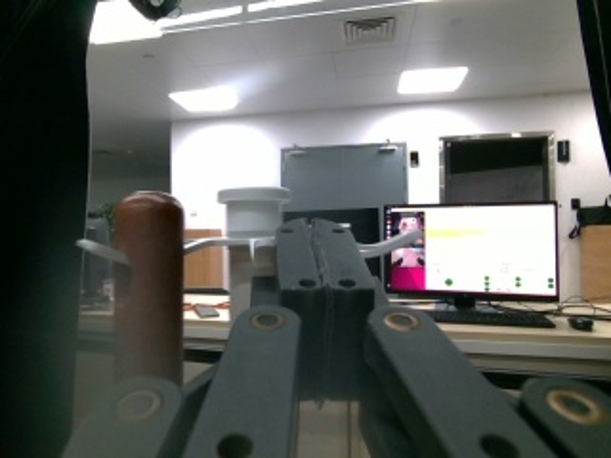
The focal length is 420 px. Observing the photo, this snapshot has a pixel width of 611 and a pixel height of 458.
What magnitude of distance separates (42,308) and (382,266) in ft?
4.001

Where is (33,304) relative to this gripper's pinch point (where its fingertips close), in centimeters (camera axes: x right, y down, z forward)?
(-87.6, 23.7, 115.2)

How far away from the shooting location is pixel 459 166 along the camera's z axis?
4321mm

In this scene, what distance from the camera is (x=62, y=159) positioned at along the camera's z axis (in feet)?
4.216

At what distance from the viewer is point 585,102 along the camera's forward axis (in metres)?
4.104

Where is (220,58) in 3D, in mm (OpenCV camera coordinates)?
(-755, -1513, 3608)

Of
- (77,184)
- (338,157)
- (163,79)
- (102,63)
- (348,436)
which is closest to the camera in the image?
(77,184)

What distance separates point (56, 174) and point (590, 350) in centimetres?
168.0

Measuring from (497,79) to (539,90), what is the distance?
0.541 m

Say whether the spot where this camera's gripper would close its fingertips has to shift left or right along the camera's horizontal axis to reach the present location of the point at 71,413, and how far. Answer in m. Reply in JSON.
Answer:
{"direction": "left", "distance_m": 0.733}

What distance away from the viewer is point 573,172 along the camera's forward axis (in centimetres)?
409.2

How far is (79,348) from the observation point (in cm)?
122.9

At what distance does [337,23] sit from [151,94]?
2.214m

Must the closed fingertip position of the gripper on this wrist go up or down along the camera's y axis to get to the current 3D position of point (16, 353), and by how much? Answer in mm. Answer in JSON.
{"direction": "down", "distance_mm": 397}

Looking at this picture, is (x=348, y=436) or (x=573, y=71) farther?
(x=573, y=71)

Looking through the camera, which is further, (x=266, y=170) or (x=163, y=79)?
(x=266, y=170)

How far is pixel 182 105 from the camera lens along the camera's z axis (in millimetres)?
4578

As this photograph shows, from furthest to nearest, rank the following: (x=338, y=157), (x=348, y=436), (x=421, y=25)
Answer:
(x=338, y=157), (x=421, y=25), (x=348, y=436)

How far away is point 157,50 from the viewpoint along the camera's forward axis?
347.5cm

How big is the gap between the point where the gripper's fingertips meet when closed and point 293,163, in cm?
460.7

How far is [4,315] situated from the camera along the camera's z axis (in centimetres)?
128.2

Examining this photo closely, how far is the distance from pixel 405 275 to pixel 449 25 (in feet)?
7.877

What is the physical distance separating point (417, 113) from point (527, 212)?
10.361 ft

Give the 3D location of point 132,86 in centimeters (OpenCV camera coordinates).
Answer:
(-178.4, -147.0, 413.5)

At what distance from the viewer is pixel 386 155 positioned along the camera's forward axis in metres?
4.438

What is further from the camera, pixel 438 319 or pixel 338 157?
pixel 338 157

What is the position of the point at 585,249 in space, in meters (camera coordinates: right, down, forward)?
(2.455, 0.176, 3.847)
